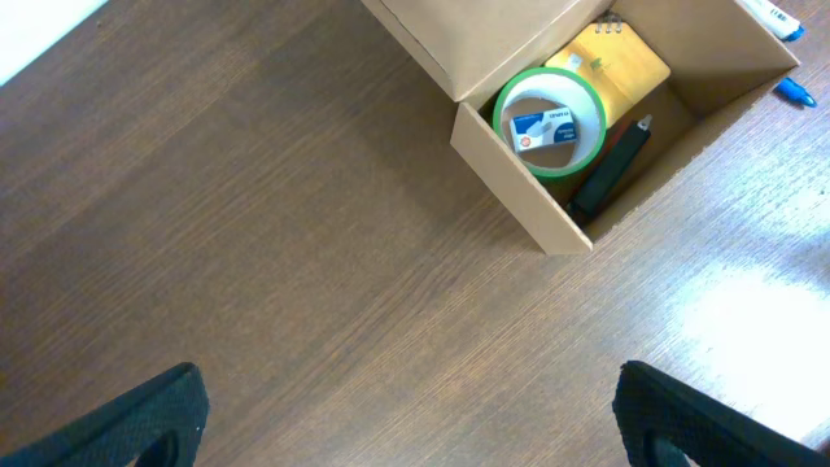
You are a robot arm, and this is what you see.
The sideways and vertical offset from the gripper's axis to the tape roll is 5 inches to the right and 1 inch up.
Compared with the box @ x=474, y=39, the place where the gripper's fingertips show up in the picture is lower.
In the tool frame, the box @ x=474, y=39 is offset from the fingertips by 2 inches to the right, 3 inches up and 10 inches forward.
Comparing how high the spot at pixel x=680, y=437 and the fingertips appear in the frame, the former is lower.
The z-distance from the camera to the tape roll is 14 inches.
